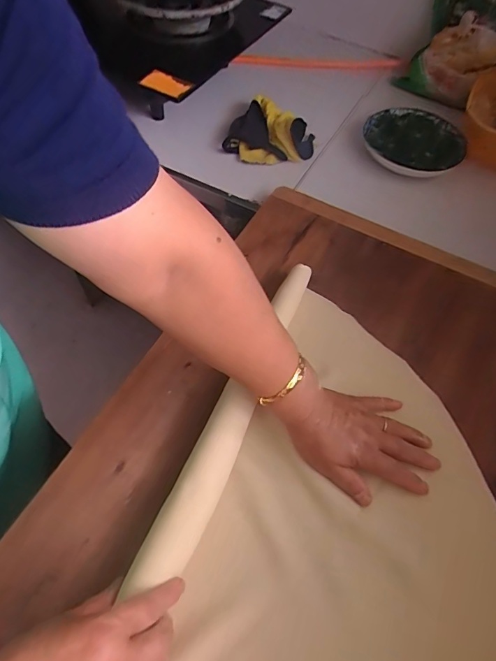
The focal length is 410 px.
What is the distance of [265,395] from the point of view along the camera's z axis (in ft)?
1.23

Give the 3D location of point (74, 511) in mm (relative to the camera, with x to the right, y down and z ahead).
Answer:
(-164, 172, 390)

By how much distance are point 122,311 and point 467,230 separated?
3.121ft

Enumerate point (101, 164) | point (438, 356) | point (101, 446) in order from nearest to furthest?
point (101, 164), point (101, 446), point (438, 356)

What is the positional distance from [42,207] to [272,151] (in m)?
0.59

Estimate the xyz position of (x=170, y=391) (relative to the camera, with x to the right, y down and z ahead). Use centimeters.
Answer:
(-8.5, 6.7, 45.2)

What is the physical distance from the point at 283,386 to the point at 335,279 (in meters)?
0.22

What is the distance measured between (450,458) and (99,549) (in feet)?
1.17

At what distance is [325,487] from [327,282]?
0.26 metres

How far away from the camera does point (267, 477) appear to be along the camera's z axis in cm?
40.4

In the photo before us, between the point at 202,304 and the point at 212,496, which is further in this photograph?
the point at 212,496

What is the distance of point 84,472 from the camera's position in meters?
0.41

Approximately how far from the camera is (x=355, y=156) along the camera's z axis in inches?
28.10

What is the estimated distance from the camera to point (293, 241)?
575 mm

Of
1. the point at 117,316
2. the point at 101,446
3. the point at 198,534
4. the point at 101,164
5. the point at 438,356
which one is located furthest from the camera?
the point at 117,316

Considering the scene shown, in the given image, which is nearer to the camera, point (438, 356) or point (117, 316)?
point (438, 356)

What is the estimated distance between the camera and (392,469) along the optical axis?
0.41 m

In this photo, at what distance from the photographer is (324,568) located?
1.277 ft

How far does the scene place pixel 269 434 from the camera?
405 mm

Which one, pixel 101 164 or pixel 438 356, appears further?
pixel 438 356

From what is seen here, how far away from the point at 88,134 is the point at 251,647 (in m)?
0.42

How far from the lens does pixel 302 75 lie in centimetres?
82.0

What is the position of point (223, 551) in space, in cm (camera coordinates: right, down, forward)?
(-2.3, 20.9, 39.0)
